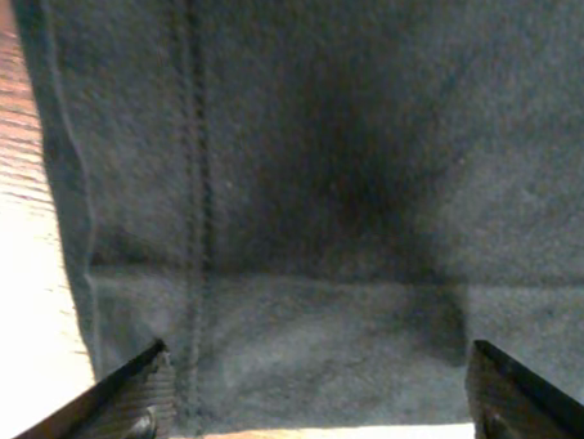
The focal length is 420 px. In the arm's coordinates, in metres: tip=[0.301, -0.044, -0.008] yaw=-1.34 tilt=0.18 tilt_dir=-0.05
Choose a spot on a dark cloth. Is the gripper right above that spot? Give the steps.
Dark cloth: at (382, 171)
Spot straight below the gripper: (317, 353)
Gap right in the image: about 0.012 m
Gap up in the image: about 0.044 m
Image right, in the arm's axes = (cos(yaw), sin(yaw)) = (cos(-1.34), sin(-1.34)) = (0.229, -0.973)
Image up, in the arm's axes = (-sin(yaw), cos(yaw)) = (0.973, 0.229)
Move = gap right * image right + gap up * image up = 0.012 * (0.229, -0.973) + 0.044 * (0.973, 0.229) = (0.046, -0.002) m
New position = tip + move = (0.301, -0.044) + (0.046, -0.002) = (0.347, -0.046) m
Length of the move = sqrt(0.046^2 + (-0.002)^2) = 0.046 m
Lined up (within 0.02 m)? 0.046 >= 0.02, so no
